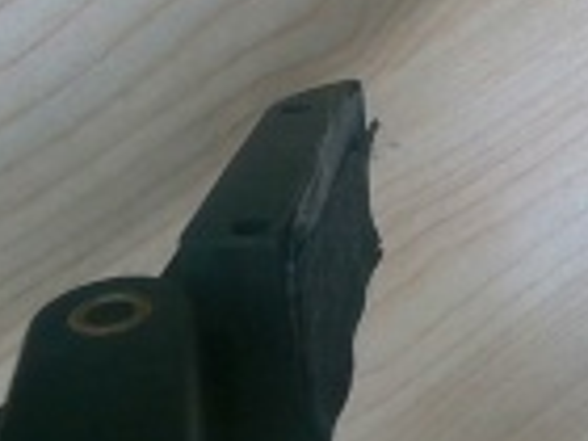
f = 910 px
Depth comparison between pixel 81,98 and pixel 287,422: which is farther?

pixel 81,98

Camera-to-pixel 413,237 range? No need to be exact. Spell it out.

one hundred ninety-six millimetres

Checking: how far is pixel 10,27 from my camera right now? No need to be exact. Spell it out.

one hundred ninety-five millimetres

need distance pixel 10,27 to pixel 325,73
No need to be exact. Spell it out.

sixty-two millimetres

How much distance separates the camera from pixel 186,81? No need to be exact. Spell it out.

one hundred ninety-three millimetres

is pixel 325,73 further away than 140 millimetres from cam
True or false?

true

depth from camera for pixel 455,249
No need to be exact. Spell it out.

one hundred ninety-five millimetres

